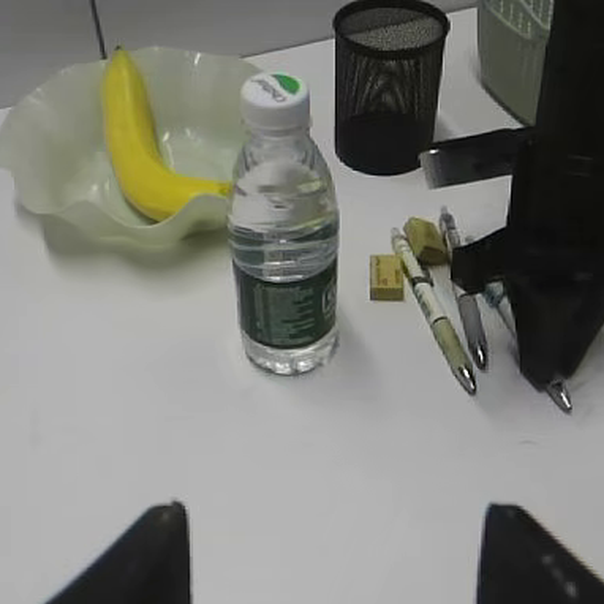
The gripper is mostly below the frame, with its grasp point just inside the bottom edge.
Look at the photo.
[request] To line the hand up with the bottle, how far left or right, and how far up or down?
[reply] 19 millimeters left, 4 millimeters up
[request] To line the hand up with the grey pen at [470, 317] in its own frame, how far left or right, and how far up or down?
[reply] 89 millimeters right, 75 millimeters down
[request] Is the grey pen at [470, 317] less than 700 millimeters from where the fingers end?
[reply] yes
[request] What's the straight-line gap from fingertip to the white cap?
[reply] 267 millimeters
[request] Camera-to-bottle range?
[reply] 371 millimeters
